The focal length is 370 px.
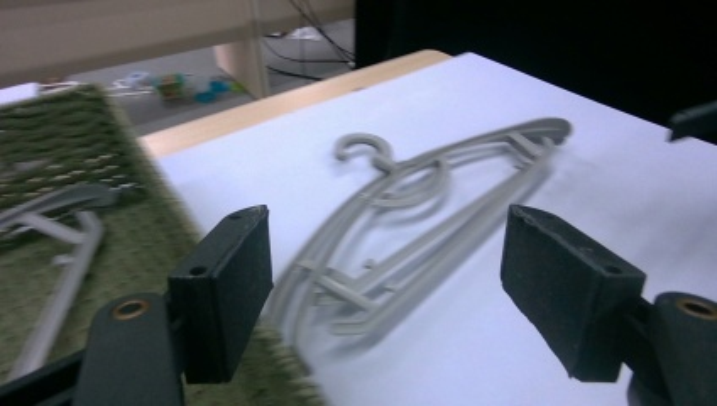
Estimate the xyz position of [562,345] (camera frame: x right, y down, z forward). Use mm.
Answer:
(44, 31, 78)

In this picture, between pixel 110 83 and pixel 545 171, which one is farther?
pixel 110 83

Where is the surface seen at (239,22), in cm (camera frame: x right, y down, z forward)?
(-53.6, -81.4, 164.3)

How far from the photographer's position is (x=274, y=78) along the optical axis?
210.6 centimetres

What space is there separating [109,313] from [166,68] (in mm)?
2483

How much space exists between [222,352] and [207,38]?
1834mm

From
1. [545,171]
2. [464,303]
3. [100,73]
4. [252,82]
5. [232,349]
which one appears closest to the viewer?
[232,349]

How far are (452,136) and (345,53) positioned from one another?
2.03m

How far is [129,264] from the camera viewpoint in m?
0.31

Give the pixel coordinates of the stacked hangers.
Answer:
[440, 195]

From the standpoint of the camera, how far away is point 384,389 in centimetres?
25.0

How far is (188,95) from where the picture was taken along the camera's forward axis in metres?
1.97

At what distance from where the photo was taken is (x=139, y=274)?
30.6 cm

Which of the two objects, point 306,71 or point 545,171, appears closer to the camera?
point 545,171

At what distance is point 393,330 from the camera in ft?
0.93

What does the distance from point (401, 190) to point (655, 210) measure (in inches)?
10.71

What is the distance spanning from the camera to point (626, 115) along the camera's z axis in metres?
0.54

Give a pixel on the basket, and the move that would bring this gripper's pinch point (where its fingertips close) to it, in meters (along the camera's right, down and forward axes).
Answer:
(76, 144), offset (-0.261, -0.060, 0.211)

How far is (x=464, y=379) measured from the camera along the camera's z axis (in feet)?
0.84
